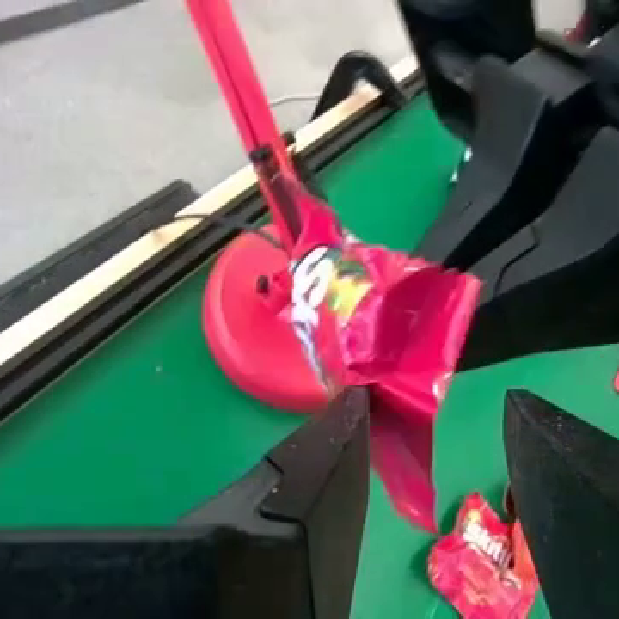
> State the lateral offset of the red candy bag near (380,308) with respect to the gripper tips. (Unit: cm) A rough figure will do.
left: 1
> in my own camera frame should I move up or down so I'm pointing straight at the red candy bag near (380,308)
up
